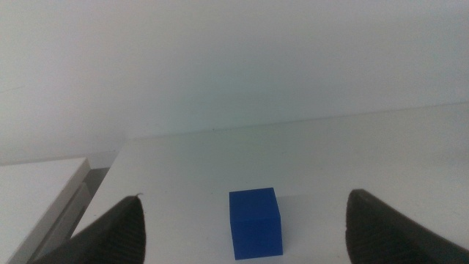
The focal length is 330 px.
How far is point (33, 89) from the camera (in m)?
0.608
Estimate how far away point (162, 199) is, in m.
0.461
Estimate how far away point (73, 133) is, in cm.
64.9
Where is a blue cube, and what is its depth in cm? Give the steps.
Position in the image: (254, 213)
Endpoints: (231, 226), (280, 220)
Span in the image = sqrt((280 - 231)^2 + (226 - 220)^2) = 49 px
True span ≈ 4.7 cm
Distance = focal length * true span / span in the image = 330 * 4.7 / 49 = 31.7 cm
